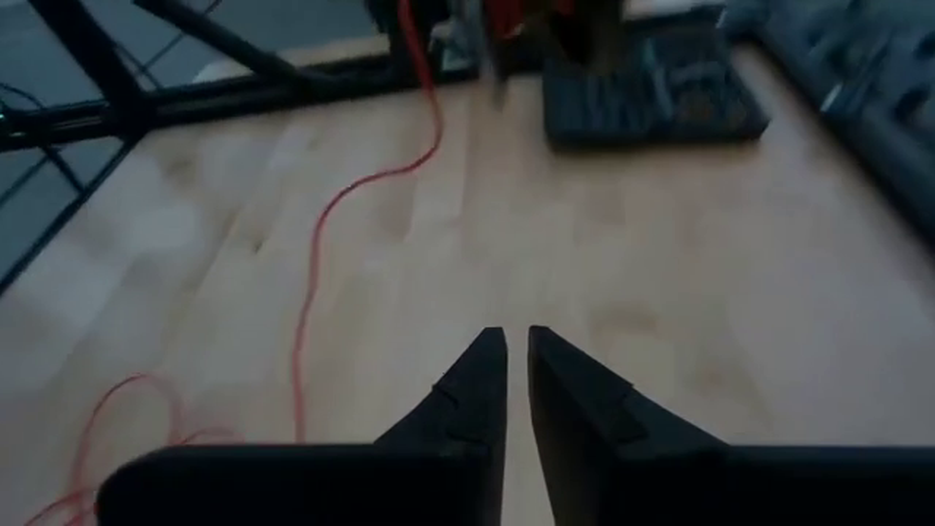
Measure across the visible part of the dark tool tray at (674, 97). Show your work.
Physical size ~ 17.4 cm
Edge pixels: (544, 88), (739, 78)
Apparent size = sqrt((739 - 544)**2 + (88 - 78)**2) = 195 px
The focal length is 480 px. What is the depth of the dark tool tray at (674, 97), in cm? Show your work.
Depth = focal length * physical size / apparent size = 480 * 17.4 / 195 = 42.8 cm
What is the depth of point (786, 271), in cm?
30.4
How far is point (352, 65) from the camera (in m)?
0.577
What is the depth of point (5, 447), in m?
0.309
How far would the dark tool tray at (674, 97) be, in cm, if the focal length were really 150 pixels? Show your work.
Depth = focal length * physical size / apparent size = 150 * 17.4 / 195 = 13.4 cm
